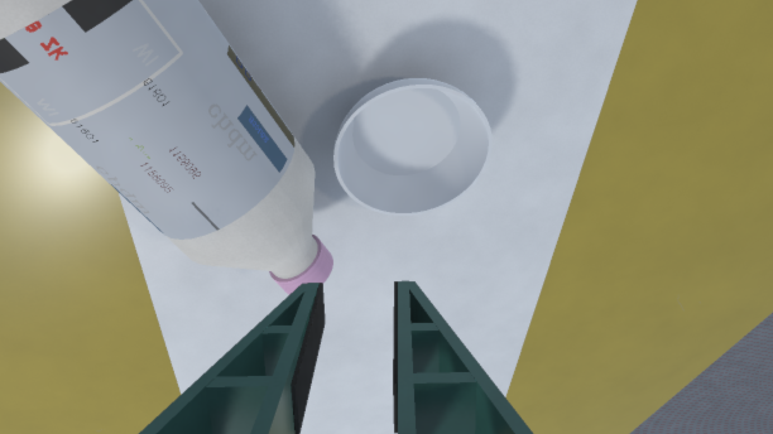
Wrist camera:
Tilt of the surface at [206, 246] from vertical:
74°
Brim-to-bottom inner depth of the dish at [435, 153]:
2.0 centimetres
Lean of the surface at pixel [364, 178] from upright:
30°
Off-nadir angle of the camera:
43°
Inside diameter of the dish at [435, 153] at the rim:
7.3 centimetres
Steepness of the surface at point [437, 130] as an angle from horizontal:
0°
